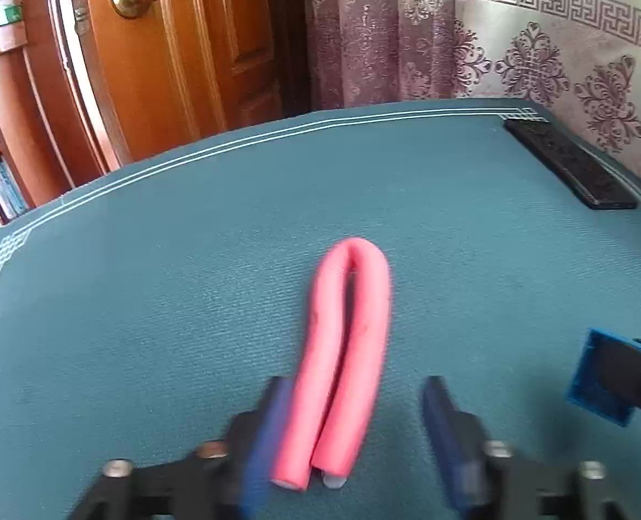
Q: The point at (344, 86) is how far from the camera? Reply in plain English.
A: 46.7 cm.
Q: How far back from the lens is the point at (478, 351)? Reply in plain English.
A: Maybe 14.1 cm.
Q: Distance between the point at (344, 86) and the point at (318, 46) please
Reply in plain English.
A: I'd say 15.4 cm.
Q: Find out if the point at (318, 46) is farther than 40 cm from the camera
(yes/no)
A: yes
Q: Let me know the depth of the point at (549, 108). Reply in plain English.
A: 35.4 cm, roughly.
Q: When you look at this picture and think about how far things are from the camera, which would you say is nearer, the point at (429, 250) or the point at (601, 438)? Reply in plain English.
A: The point at (601, 438), it seems.
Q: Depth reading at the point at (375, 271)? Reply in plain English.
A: Estimated at 15.3 cm.
